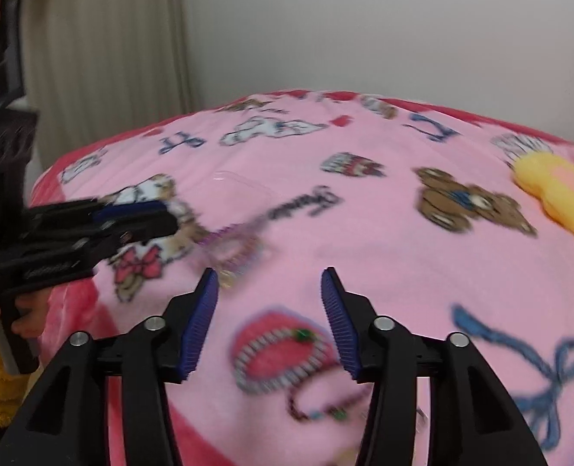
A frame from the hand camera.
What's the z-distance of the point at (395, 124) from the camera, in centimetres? 66.4
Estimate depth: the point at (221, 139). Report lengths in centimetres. 63.0
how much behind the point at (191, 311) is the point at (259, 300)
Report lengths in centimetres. 15.6
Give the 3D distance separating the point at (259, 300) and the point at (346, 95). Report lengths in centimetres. 100.1
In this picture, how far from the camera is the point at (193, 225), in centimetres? 34.8
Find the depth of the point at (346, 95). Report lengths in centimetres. 97.6
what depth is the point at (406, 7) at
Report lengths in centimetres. 78.7
